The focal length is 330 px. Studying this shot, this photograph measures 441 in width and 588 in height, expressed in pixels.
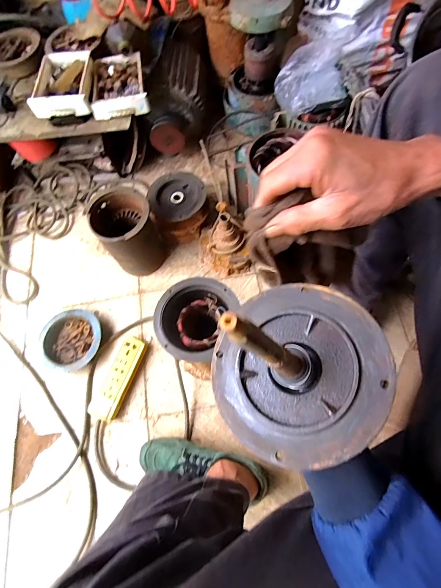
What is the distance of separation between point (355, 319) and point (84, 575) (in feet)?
0.922

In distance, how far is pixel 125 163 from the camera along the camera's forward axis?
0.987 metres

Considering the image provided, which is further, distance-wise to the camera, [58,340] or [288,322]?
[58,340]

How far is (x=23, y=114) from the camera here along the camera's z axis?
0.832 m

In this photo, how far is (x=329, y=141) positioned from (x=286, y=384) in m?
0.184

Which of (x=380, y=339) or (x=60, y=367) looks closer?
(x=380, y=339)

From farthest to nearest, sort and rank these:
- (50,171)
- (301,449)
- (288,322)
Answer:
(50,171) → (288,322) → (301,449)

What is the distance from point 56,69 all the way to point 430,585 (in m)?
1.103

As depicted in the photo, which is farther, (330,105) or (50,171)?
(50,171)

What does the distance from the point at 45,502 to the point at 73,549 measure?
108 millimetres

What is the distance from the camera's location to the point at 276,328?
0.954 ft

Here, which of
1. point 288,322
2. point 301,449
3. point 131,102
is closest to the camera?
point 301,449

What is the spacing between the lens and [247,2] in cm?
73.9

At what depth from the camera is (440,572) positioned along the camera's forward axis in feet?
0.802

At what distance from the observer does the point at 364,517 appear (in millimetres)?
257

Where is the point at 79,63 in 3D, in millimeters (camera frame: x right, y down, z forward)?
(-337, -552, 789)

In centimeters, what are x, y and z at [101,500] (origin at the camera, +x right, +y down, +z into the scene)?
(-24.7, 42.8, 68.2)

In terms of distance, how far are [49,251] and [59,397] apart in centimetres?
41.4

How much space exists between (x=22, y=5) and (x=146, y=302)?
47.59 inches

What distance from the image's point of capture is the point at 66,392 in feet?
2.536

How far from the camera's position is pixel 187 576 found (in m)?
0.250

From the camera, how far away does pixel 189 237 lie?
85.6cm

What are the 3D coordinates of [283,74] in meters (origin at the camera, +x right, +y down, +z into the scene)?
(0.155, -0.542, 0.814)
